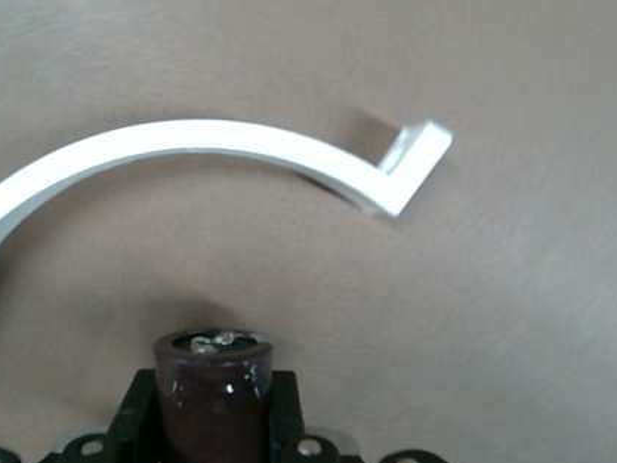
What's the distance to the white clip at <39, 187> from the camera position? 130 mm
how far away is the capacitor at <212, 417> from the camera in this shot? 132 mm
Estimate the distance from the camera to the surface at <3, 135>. 151 mm
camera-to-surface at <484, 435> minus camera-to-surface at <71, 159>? 52 mm
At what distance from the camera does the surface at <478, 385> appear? 181 mm
